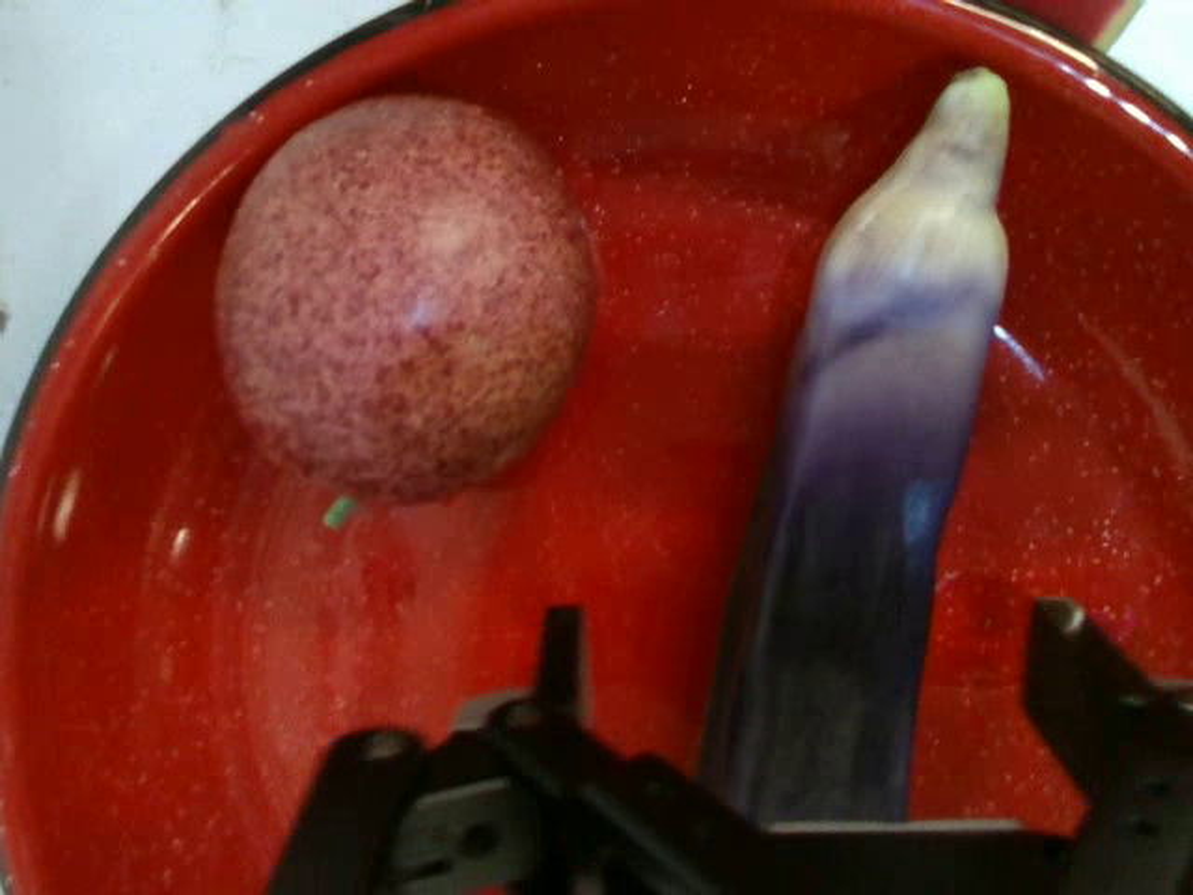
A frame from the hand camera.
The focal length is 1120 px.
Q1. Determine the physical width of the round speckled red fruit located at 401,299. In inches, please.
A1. 2.3 inches

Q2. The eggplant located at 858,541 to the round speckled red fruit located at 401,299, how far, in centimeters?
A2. 8.3 centimeters

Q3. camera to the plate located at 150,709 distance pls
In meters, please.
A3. 0.220 meters

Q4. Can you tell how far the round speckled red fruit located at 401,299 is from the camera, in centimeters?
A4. 16.6 centimeters

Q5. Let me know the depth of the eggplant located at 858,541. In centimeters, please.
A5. 18.4 centimeters

